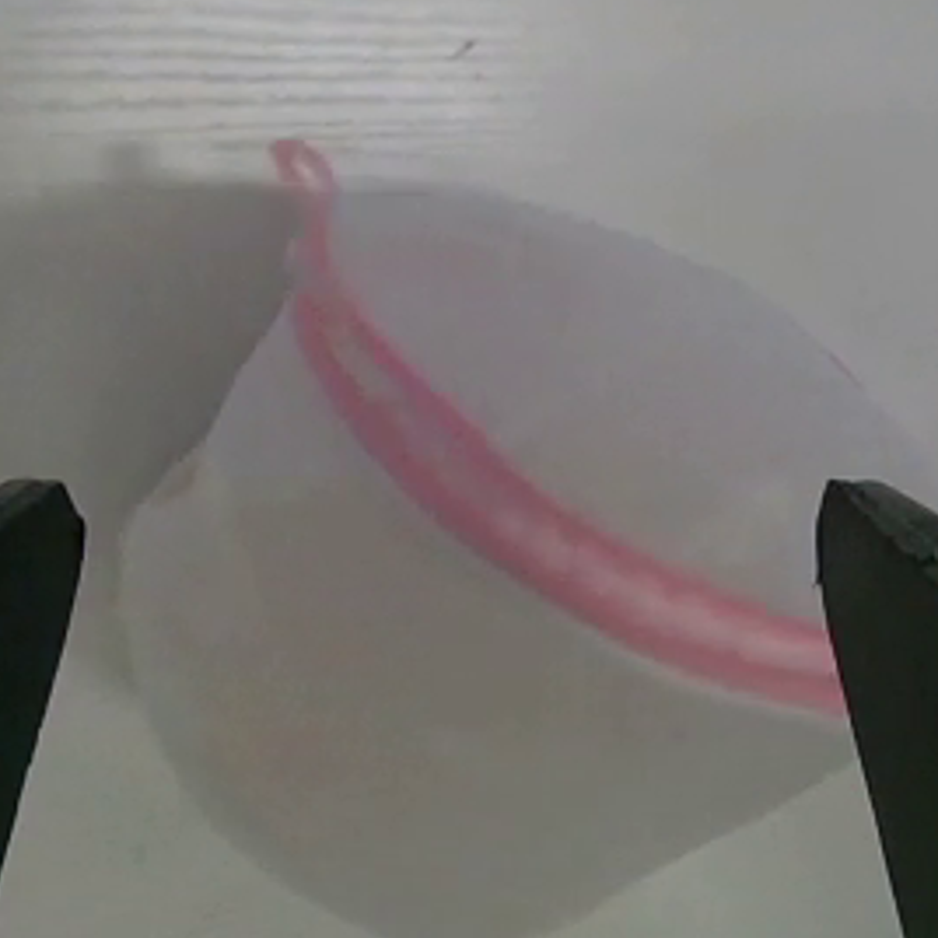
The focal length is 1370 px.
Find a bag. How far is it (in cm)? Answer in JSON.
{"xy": [488, 617], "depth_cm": 43.1}
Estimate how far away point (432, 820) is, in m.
0.43
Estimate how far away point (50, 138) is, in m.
0.34
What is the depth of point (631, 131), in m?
0.43
